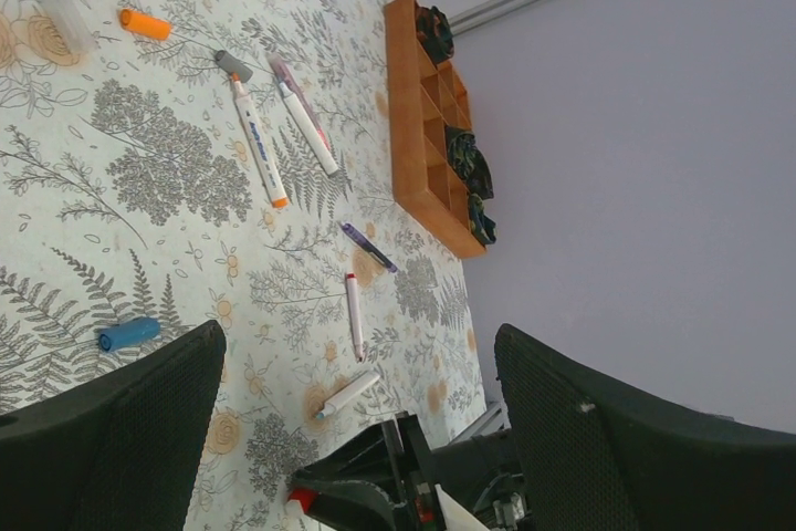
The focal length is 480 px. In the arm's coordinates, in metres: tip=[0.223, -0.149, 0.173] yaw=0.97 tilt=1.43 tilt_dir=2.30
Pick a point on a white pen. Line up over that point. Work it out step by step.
White pen: pixel (243, 100)
Where the gripper would land: (62, 382)
Gap right in the picture ≈ 0.075 m
Gap up in the picture ≈ 0.234 m
Picture right, in the arm's axes = (cos(yaw), sin(yaw)) = (cos(0.97), sin(0.97)) = (0.565, 0.825)
Picture up, in the arm's axes = (-sin(yaw), cos(yaw)) = (-0.825, 0.565)
Move = gap right * picture right + gap up * picture up = 0.075 * (0.565, 0.825) + 0.234 * (-0.825, 0.565) = (-0.151, 0.194) m
Target = tip + move = (0.223, -0.149) + (-0.151, 0.194) = (0.072, 0.045) m
Length of the move = sqrt((-0.151)^2 + 0.194^2) = 0.246 m
Lined up already (within 0.02 m)? 0.246 >= 0.02, so no
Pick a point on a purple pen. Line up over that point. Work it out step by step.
Purple pen: pixel (347, 227)
Where the gripper would land: (62, 382)
Gap right in the picture ≈ 0.239 m
Gap up in the picture ≈ 0.200 m
Picture right, in the arm's axes = (cos(yaw), sin(yaw)) = (cos(0.97), sin(0.97)) = (0.565, 0.825)
Picture up, in the arm's axes = (-sin(yaw), cos(yaw)) = (-0.825, 0.565)
Move = gap right * picture right + gap up * picture up = 0.239 * (0.565, 0.825) + 0.200 * (-0.825, 0.565) = (-0.030, 0.310) m
Target = tip + move = (0.223, -0.149) + (-0.030, 0.310) = (0.193, 0.161) m
Length of the move = sqrt((-0.030)^2 + 0.310^2) = 0.311 m
Lined up already (within 0.02 m)? 0.311 >= 0.02, so no
